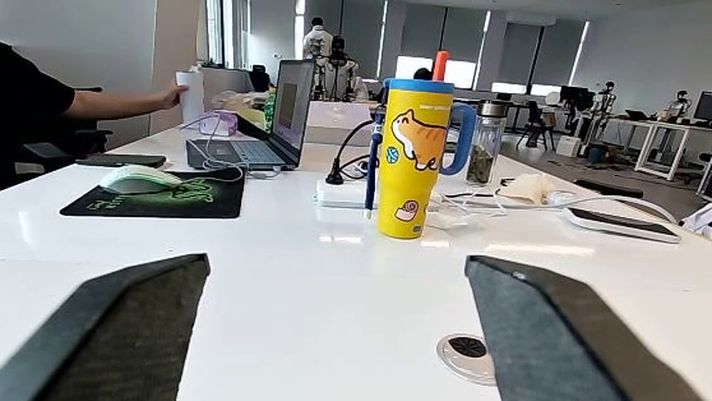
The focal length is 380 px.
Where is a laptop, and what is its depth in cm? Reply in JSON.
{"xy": [291, 134], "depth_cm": 95.0}
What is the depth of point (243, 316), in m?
0.336
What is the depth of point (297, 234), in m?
0.527
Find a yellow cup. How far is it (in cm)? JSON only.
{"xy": [419, 106], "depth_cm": 48.1}
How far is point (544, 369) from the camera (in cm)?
6.6
